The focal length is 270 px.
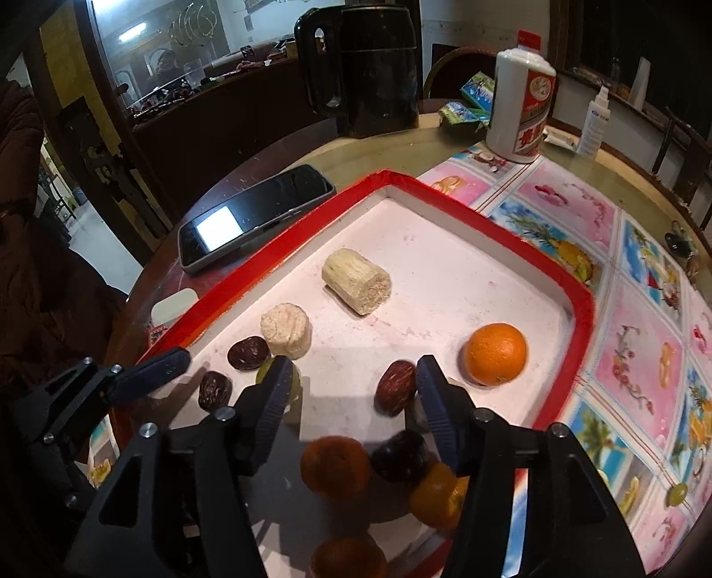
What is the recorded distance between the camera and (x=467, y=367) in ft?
0.447

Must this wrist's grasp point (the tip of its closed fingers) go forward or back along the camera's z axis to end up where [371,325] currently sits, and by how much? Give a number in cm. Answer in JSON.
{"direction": "forward", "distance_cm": 4.2}

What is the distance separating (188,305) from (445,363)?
208mm

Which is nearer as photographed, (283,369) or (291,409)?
(283,369)

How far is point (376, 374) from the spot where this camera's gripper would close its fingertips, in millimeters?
29

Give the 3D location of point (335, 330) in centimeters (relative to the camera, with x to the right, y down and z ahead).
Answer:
(-1.1, 2.4, 17.1)

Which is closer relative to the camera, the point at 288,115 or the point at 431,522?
the point at 431,522

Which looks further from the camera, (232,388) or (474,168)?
(474,168)

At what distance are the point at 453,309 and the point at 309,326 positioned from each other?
9.3 centimetres

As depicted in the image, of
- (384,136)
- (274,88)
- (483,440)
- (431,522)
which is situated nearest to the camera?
(483,440)

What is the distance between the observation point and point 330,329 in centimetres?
17.2

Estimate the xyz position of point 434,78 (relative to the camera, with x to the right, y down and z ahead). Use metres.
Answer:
(0.501, -1.322, 1.246)

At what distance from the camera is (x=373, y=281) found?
16.0cm

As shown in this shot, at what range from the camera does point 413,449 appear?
109 mm

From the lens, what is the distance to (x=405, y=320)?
0.561 feet

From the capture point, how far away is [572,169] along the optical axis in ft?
0.926

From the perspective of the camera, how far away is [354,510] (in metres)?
0.112

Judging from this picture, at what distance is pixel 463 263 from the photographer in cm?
19.1

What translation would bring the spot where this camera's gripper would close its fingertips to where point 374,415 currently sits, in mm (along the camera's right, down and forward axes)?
(11, 31, 12)

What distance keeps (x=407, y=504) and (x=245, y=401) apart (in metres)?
0.103

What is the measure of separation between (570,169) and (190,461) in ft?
1.632

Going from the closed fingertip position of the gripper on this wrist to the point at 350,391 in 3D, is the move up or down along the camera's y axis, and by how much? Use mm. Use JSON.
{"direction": "down", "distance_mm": 20}

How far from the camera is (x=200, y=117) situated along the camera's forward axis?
75.8 centimetres

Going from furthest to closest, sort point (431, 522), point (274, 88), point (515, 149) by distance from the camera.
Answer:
point (274, 88)
point (515, 149)
point (431, 522)

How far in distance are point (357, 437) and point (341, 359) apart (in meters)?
0.048

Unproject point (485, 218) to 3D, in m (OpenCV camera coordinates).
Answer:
(0.096, -0.054, 0.178)

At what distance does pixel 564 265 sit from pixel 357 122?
368 millimetres
